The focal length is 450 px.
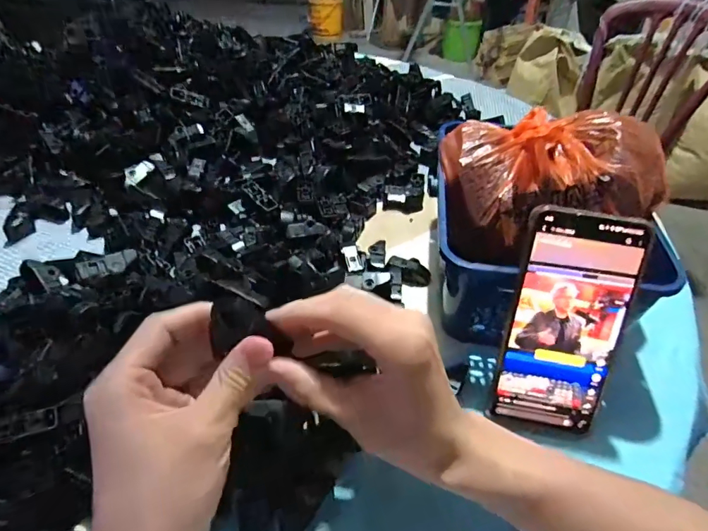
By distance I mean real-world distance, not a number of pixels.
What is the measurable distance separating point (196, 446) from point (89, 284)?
0.702ft

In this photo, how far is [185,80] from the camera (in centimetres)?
62.5

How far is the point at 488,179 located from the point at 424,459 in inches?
9.34

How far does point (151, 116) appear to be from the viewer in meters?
0.577

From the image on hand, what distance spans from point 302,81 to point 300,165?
19.3cm

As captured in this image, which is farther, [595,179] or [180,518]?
[595,179]

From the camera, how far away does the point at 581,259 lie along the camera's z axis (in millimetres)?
296

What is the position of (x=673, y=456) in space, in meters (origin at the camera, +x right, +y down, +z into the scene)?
(0.240, 0.143, 0.333)

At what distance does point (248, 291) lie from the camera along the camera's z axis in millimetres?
355

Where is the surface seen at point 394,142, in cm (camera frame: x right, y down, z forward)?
(5.5, -16.7, 60.9)

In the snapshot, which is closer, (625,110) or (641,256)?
(641,256)

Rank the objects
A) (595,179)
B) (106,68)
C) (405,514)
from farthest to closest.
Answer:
1. (106,68)
2. (595,179)
3. (405,514)

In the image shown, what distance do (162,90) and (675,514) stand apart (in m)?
0.664

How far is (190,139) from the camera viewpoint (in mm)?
570

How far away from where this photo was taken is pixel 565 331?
0.310 meters

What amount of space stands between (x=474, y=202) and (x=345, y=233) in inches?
6.04

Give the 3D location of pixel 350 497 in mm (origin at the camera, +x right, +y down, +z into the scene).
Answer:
(-2, 149, 293)

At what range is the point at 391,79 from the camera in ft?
2.281

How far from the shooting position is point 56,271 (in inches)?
15.47

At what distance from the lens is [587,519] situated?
235mm

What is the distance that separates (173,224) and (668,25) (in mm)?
1564

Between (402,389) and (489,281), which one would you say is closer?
(402,389)

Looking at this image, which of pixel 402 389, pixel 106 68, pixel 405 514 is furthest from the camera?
pixel 106 68
